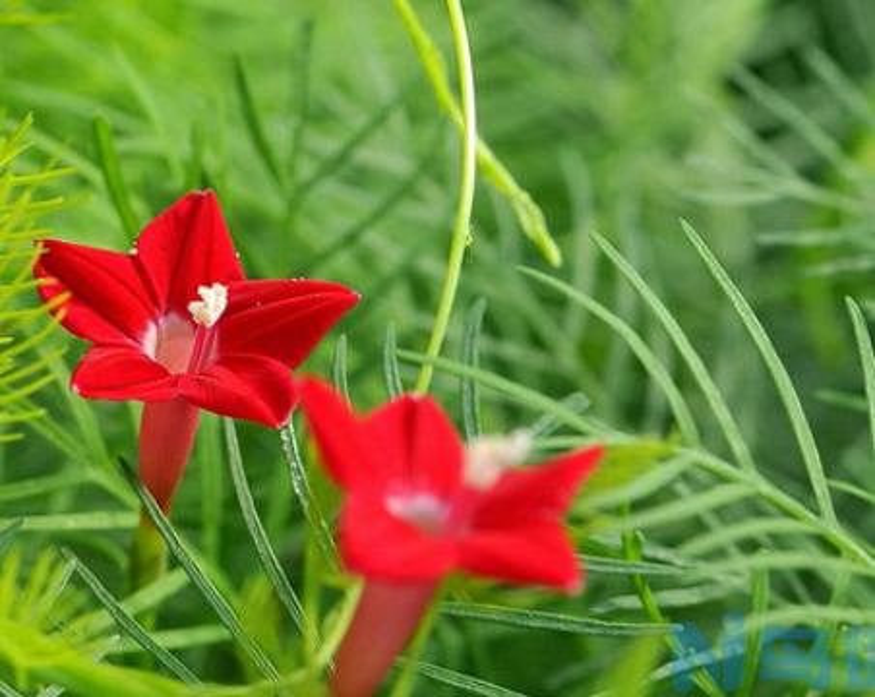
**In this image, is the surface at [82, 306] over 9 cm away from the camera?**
yes

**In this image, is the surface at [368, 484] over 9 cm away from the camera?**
yes

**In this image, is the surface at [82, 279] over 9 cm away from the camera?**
yes

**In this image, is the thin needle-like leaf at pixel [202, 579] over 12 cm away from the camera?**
yes

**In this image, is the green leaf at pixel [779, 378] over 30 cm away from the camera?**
no

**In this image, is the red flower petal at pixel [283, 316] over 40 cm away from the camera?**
no

